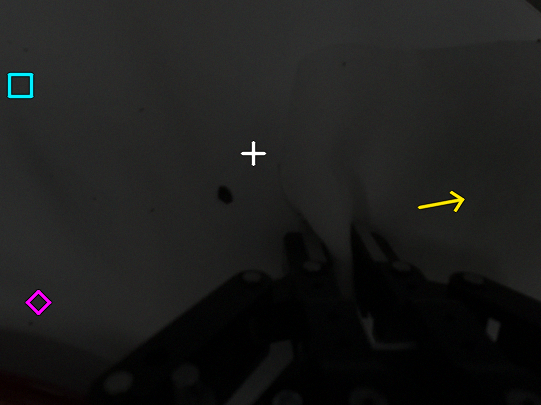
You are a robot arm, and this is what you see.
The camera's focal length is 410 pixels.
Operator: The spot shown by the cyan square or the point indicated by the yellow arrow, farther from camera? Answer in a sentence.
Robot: Out of the spot shown by the cyan square and the point indicated by the yellow arrow, the one further from the camera is the point indicated by the yellow arrow.
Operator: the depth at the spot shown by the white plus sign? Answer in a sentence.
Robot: The camera is separated from the spot shown by the white plus sign by 6.3in.
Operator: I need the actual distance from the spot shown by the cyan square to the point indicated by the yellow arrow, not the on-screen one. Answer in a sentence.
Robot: The distance separating the spot shown by the cyan square and the point indicated by the yellow arrow is roughly 6.6in.
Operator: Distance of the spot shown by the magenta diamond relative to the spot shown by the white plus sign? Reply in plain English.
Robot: Straight-line distance, the spot shown by the white plus sign to the spot shown by the magenta diamond: 3.8in.
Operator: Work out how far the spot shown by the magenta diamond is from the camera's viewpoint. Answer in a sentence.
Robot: Looking through the camera, the spot shown by the magenta diamond is about 5.9in away.
